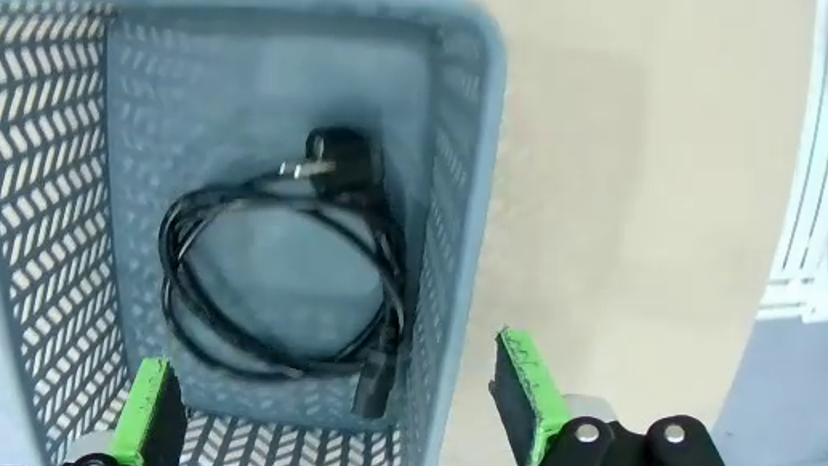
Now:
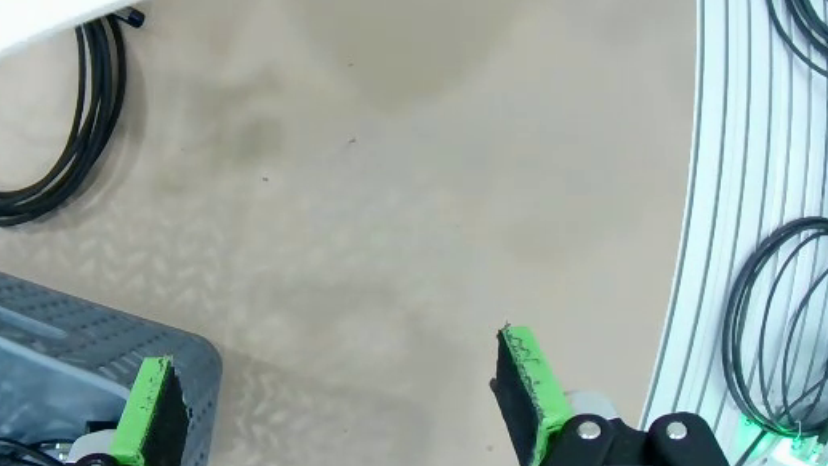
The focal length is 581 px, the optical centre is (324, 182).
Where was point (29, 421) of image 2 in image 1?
[225, 156]
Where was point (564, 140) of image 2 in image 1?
out of view
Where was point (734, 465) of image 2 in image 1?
out of view
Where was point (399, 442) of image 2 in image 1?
[612, 108]
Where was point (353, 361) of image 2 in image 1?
[565, 26]
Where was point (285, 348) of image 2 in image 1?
[501, 18]
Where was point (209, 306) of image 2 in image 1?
out of view
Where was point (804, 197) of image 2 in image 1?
out of view
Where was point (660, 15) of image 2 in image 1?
out of view
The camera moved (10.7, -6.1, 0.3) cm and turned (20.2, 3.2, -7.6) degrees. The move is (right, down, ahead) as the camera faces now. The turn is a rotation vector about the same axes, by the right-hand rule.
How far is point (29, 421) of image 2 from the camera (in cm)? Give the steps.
In image 1: (225, 156)
Lens distortion: too large to triangulate
Estimated depth ≈ 31.9 cm
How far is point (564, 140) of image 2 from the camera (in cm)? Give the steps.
In image 1: out of view, so can't triangulate
Estimated depth ≈ 32.4 cm
